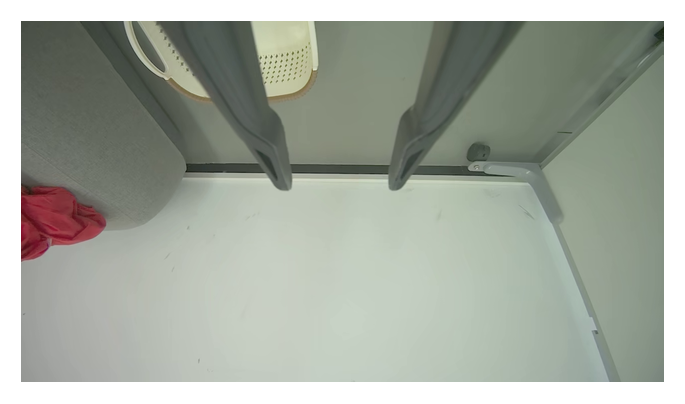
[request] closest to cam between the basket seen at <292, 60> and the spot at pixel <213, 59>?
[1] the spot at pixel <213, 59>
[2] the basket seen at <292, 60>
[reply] [1] the spot at pixel <213, 59>
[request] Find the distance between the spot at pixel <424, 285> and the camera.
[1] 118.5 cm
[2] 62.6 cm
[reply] [2] 62.6 cm
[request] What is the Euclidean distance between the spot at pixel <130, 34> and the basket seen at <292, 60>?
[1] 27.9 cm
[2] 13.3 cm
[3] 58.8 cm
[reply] [1] 27.9 cm
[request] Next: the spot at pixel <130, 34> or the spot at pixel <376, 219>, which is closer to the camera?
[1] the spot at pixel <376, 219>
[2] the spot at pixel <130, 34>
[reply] [2] the spot at pixel <130, 34>
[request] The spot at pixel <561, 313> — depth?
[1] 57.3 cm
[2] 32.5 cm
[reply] [1] 57.3 cm
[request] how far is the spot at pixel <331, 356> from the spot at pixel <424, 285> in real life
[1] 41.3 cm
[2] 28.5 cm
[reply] [2] 28.5 cm
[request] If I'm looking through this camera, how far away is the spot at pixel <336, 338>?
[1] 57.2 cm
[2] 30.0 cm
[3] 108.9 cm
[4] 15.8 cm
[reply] [1] 57.2 cm
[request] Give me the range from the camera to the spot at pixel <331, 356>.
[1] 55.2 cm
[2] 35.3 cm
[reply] [1] 55.2 cm
